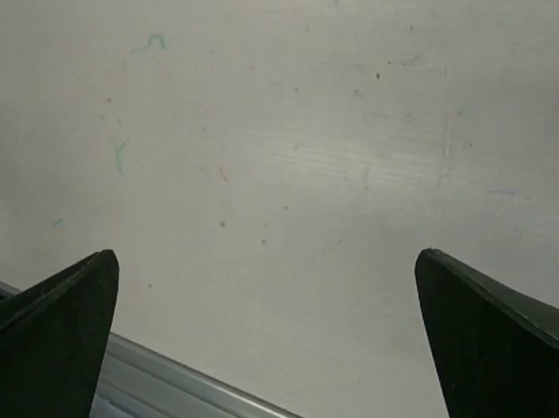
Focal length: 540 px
Give the depth of point [505, 124] relative to the camera.
Roughly 224 millimetres from the viewpoint.

Point [143, 218] or point [401, 233]: which one is farther away from the camera?
That's point [143, 218].

At what distance from the camera does point [59, 38] appear?
The depth is 380 millimetres.

Find the depth of point [186, 225].
Its depth is about 353 millimetres.

